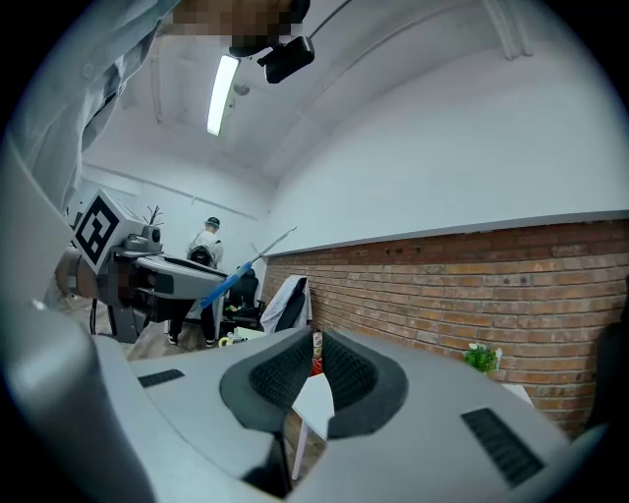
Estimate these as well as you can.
Question: Which is closer to where the photo was taken from, the spot at 420,276 or the scissors at pixel 228,280?
Answer: the scissors at pixel 228,280

Question: Work out how far the spot at 444,220 is from the camera's viewpoint.
Answer: 0.582 meters

Question: Could you estimate how far the spot at 282,151 is from the camera?
Answer: 2.546 meters

Question: Could you figure out which of the spot at 180,228 and the spot at 279,315 is farther away?
Answer: the spot at 180,228

